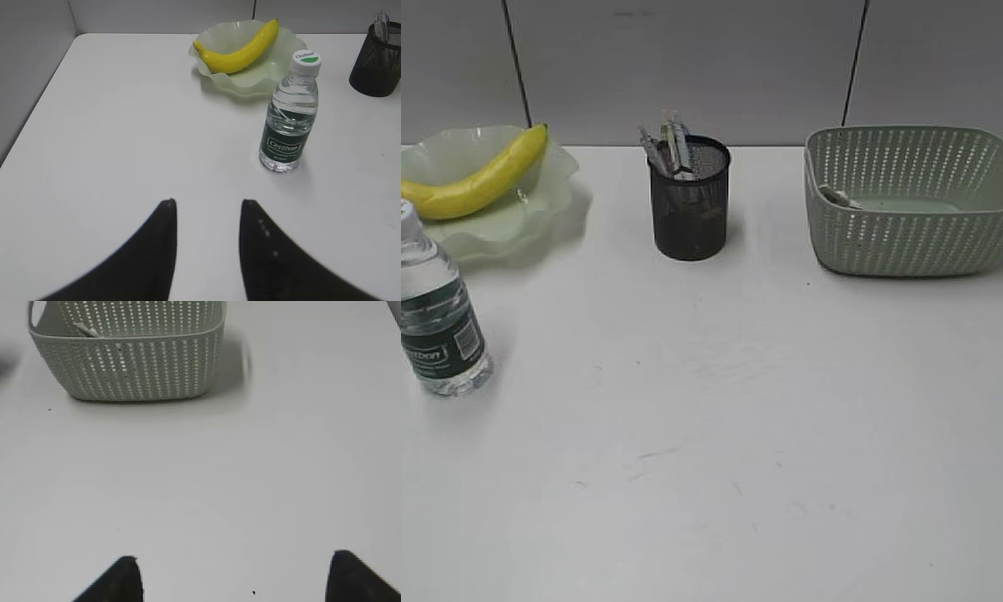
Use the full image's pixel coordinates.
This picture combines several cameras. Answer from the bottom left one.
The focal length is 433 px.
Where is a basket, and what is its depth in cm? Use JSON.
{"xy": [133, 350], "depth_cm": 43.5}
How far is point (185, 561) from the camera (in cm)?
37.7
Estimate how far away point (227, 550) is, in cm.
38.3
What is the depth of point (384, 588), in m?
0.098
